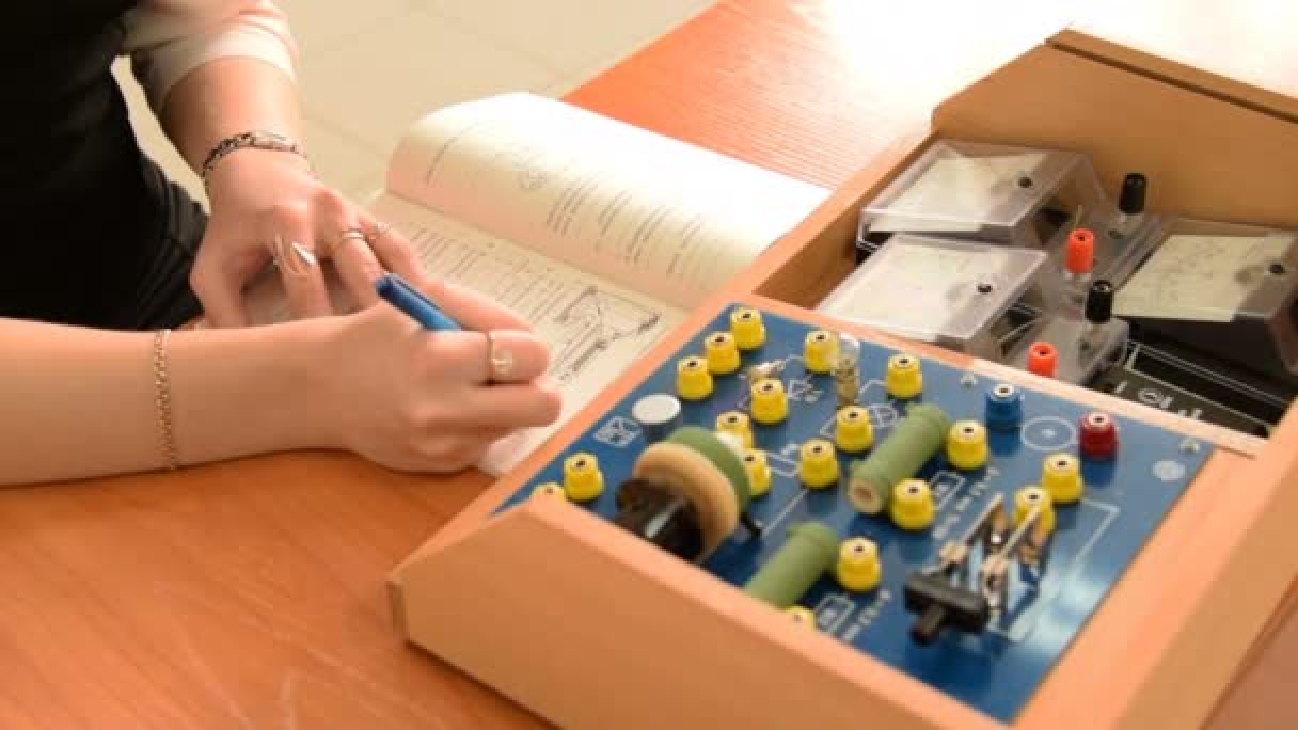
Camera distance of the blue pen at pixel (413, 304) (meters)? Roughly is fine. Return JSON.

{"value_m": 1.03}

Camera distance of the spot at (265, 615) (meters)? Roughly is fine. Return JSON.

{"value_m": 0.99}

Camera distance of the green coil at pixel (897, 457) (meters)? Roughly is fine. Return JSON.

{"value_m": 0.93}

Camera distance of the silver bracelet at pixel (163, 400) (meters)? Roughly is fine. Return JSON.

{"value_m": 1.06}

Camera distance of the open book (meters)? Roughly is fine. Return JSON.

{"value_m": 1.17}

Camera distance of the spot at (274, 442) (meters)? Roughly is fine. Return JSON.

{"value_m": 1.08}

